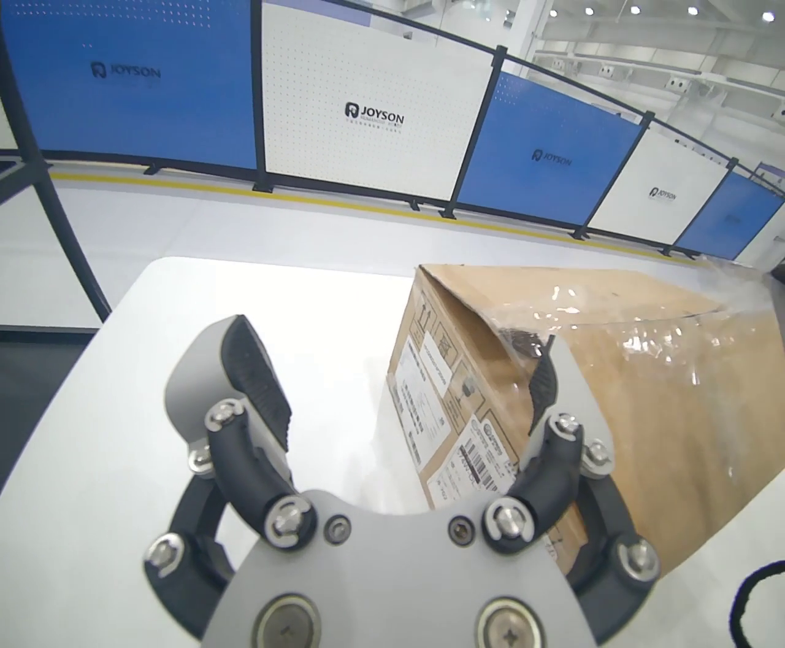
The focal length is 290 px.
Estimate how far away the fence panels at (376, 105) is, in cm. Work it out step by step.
True size: about 146.1 cm
Opposite edges: (262, 83), (475, 124)
Apparent size = sqrt((475 - 262)^2 + (124 - 83)^2) = 217 px
Depth = focal length * true size / apparent size = 290 * 146.1 / 217 = 195.2 cm
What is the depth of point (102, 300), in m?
0.521
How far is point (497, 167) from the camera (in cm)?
238.3
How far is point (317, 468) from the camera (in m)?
0.274
